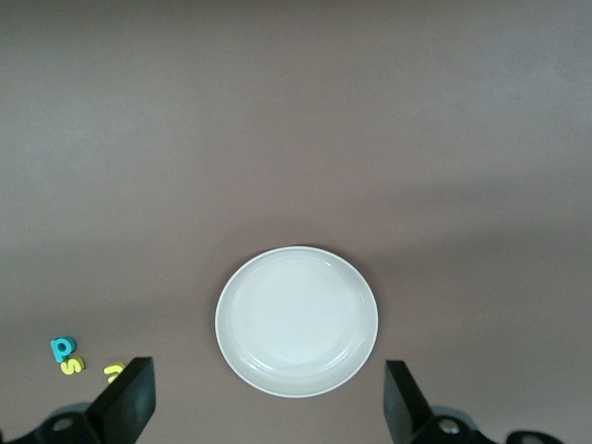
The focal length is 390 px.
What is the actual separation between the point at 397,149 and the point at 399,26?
0.14 metres

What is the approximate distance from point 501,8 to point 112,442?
0.53 metres

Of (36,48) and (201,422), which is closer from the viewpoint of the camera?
(36,48)

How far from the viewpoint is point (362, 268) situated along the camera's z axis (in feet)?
1.61

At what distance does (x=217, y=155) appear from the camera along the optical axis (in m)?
0.46

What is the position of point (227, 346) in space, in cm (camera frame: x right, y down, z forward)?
(-8.5, 15.6, 48.8)

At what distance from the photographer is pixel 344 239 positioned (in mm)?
483

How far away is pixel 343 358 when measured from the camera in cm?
50.1

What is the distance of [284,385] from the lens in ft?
1.65

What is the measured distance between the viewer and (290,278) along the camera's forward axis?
487 mm

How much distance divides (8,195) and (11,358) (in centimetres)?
21.4

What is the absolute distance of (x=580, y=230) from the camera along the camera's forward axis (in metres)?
0.48

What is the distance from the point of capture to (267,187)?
470 mm

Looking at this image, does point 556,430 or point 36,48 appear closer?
point 36,48

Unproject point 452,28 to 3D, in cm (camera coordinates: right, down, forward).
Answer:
(17.8, -22.0, 44.3)

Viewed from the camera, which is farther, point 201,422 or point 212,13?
point 201,422

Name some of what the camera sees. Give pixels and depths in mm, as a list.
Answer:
- beige plate [296, 321]: 497 mm

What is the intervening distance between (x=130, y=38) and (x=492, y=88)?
41.9cm
